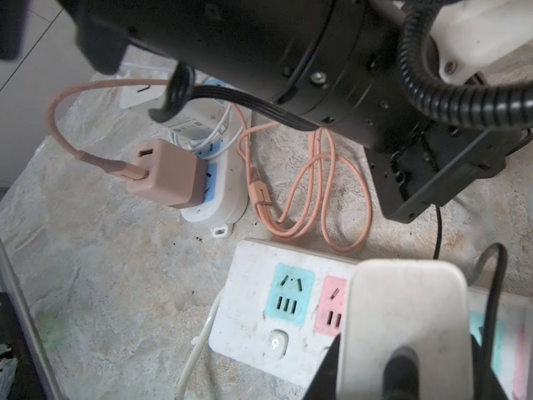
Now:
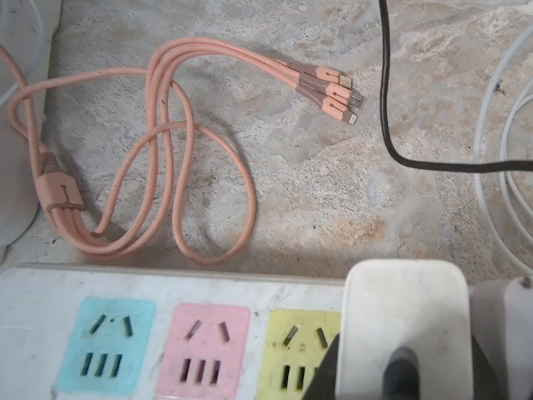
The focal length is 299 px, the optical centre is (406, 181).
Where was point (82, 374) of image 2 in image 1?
[277, 308]
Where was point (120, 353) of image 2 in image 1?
[295, 300]
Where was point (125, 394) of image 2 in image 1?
[298, 324]
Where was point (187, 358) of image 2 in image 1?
[331, 311]
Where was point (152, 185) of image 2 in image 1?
[310, 193]
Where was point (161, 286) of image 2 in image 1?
[317, 263]
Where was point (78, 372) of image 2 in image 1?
[275, 306]
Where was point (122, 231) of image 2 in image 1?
[292, 222]
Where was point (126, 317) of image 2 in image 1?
[299, 279]
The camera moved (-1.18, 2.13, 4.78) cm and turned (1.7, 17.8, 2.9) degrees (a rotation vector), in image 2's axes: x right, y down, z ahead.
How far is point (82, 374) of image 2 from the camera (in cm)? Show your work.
In image 1: (277, 308)
Lens distortion: small, but non-square pixels can throw off triangulation
Estimated depth ≈ 12.3 cm
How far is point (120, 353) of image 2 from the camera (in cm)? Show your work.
In image 1: (295, 300)
Lens distortion: small, but non-square pixels can throw off triangulation
Estimated depth ≈ 12.6 cm
